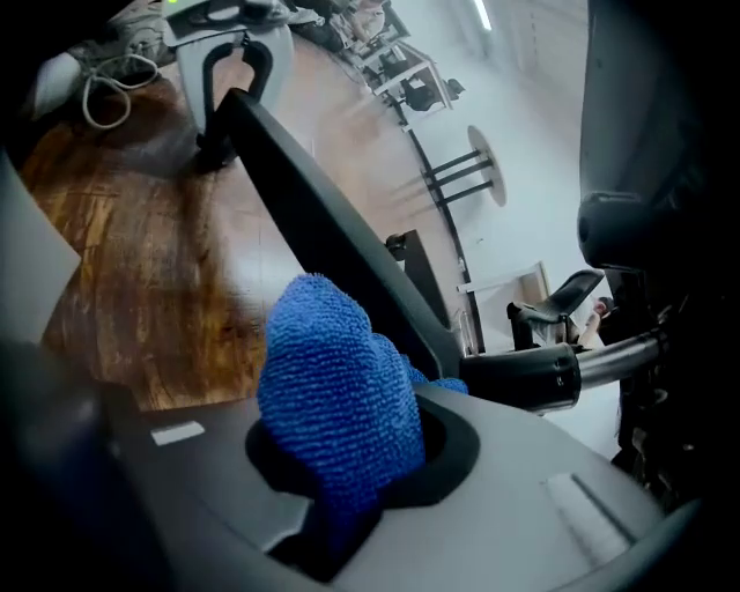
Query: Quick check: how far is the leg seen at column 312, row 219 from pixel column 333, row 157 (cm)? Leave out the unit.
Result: 39
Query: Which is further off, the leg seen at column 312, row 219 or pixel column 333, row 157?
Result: pixel column 333, row 157
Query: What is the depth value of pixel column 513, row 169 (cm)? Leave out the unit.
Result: 169
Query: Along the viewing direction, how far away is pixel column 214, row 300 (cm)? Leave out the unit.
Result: 14
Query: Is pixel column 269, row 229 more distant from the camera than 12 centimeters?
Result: Yes
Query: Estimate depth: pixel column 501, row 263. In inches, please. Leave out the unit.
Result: 79
